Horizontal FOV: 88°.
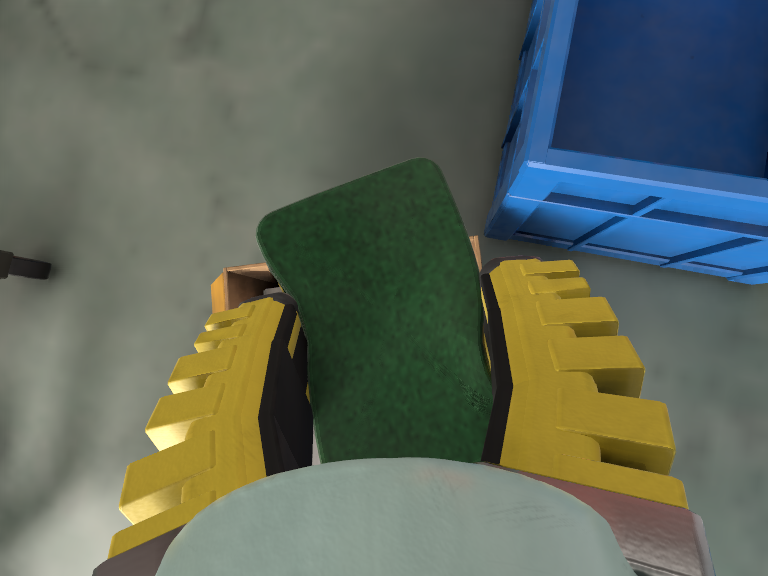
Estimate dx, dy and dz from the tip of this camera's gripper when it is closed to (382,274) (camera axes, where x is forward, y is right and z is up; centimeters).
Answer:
(0.5, -0.3, 1.9)

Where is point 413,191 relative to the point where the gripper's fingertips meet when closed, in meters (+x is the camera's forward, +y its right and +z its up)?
(0.011, 0.007, 0.046)

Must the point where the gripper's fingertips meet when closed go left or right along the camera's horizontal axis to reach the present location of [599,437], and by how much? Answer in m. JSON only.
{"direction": "right", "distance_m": 0.030}

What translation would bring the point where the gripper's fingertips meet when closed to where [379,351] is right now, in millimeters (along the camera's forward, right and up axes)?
(1, -4, -4)

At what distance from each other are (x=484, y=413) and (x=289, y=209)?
0.279 ft

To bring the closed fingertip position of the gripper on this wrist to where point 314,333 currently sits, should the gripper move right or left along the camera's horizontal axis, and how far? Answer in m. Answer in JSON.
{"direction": "left", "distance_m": 0.023}

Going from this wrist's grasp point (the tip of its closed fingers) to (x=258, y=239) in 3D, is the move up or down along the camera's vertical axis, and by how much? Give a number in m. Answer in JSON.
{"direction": "up", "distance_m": 0.030}

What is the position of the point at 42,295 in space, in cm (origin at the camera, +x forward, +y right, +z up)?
(72.4, -62.0, -1.4)

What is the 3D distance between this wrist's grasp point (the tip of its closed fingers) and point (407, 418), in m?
0.023

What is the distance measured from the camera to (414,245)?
12.4 centimetres

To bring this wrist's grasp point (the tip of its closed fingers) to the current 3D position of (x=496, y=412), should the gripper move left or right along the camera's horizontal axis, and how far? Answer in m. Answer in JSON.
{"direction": "right", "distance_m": 0.017}

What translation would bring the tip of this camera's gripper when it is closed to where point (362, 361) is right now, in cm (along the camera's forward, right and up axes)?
(0.0, -0.9, -0.7)

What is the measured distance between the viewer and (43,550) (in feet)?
2.235

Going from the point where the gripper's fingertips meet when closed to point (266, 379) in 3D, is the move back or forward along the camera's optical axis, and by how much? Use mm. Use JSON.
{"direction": "back", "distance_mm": 28}

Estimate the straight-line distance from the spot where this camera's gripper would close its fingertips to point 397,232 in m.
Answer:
0.033

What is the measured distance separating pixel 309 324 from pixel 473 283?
0.165ft

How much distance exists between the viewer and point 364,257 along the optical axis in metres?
0.124

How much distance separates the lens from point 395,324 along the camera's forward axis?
0.392 feet

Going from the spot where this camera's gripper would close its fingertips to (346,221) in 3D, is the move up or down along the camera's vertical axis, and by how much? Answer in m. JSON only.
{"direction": "up", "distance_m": 0.036}

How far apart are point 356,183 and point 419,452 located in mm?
84
